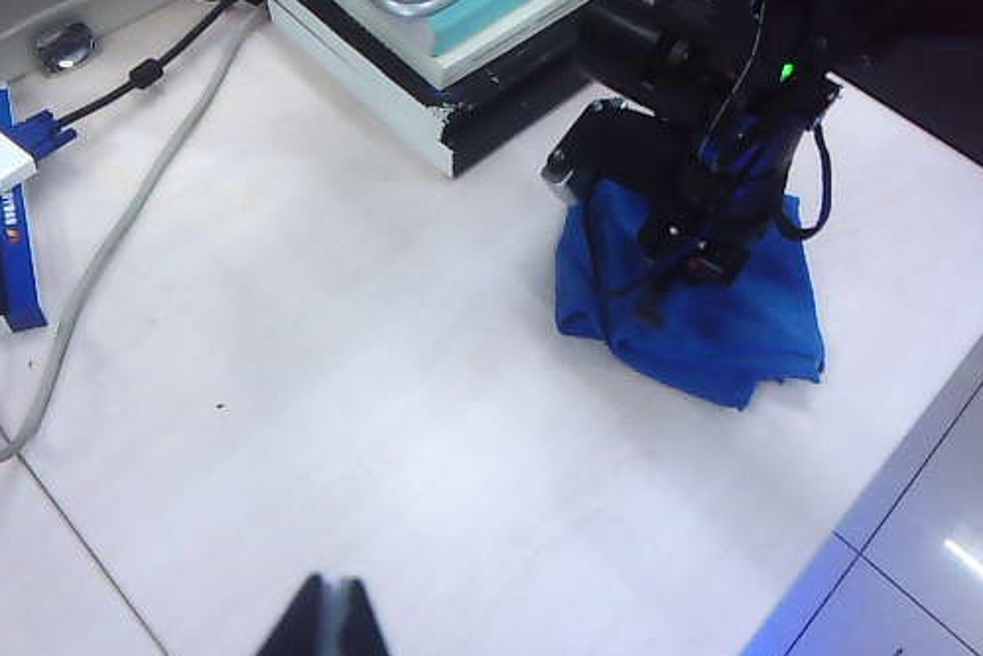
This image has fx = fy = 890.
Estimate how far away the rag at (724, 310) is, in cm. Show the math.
Real size: about 16.8 cm
Edge pixels: (553, 262), (822, 338)
Size in pixels = sqrt((822 - 553)^2 + (338 - 262)^2) = 280 px
Distance = focal length * real size / size in pixels = 890 * 16.8 / 280 = 53.4 cm
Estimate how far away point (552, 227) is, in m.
0.622
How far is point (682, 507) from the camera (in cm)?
51.2
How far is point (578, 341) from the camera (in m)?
0.570
